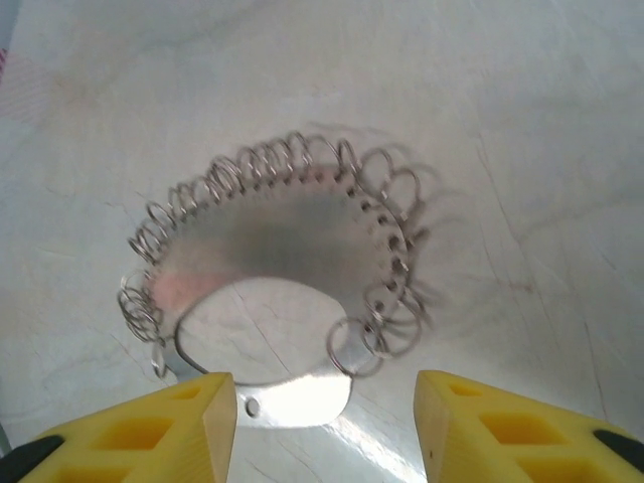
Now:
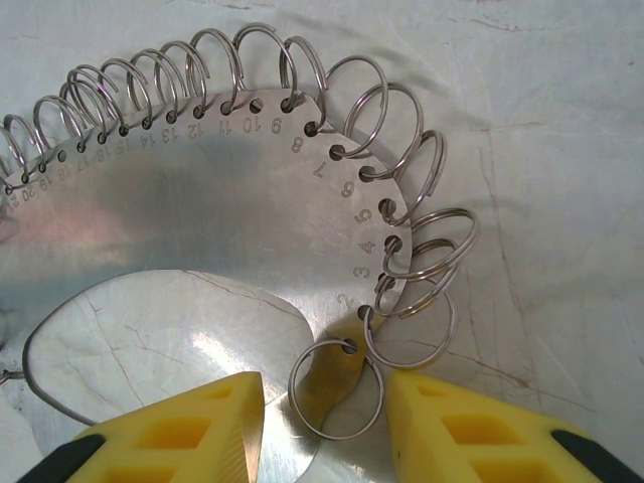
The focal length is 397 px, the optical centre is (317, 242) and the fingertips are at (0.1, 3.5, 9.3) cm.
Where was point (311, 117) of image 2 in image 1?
[351, 184]
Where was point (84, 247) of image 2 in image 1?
[215, 262]
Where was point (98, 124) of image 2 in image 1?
[227, 188]
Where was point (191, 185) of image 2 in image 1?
[281, 225]
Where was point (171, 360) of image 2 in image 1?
[296, 325]
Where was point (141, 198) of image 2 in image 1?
[251, 232]
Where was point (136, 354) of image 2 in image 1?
[272, 324]
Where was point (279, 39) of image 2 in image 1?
[330, 144]
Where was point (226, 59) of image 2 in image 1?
[303, 150]
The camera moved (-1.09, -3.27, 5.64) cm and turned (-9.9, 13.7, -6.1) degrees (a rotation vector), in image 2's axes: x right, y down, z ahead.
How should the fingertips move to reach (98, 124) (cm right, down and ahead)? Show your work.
Match in image 1: (227, 188)
Lens distortion: small
Corrected for the turn = (227, 188) rotated by (9.9, -13.7, 6.1) degrees = (124, 91)
Shift in y = 91 − 124 = -33 px
Pixels from centre = 91 − 242 = -151 px
Depth = (focal length × move down − pixels from centre × move ahead) / shift = (397 × (-3.27) − (-151) × 5.64) / (-33) = (-1298.19 − (-851.64)) / (-33) = -446.55 / (-33) = 13.5 cm
Right of the camera = (x − centre x) × depth / focal length = (98 − 317) × 13.5 / 397 = -7.4 cm
Down from the camera = (y − centre y) × depth / focal length = (124 − 242) × 13.5 / 397 = -4.0 cm
Offset = (right, down, depth) − fingertips = (-7.4, -4.0, 13.5) − (0.1, 3.5, 9.3) = (-7.5, -7.5, 4.2) cm
Between the fingers? no
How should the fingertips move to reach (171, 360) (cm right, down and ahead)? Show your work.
Match in image 1: (296, 325)
Lens distortion: small
Corrected for the turn = (296, 325) rotated by (9.9, -13.7, 6.1) degrees = (194, 249)
Shift in y = 249 − 360 = -111 px
Pixels from centre = 249 − 242 = 7 px
Depth = (focal length × move down − pixels from centre × move ahead) / shift = (397 × (-3.27) − 7 × 5.64) / (-111) = (-1298.19 − 39.48) / (-111) = -1337.67 / (-111) = 12.1 cm
Right of the camera = (x − centre x) × depth / focal length = (171 − 317) × 12.1 / 397 = -4.4 cm
Down from the camera = (y − centre y) × depth / focal length = (360 − 242) × 12.1 / 397 = 3.6 cm
Offset = (right, down, depth) − fingertips = (-4.4, 3.6, 12.1) − (0.1, 3.5, 9.3) = (-4.5, 0.1, 2.8) cm
Between the fingers? no
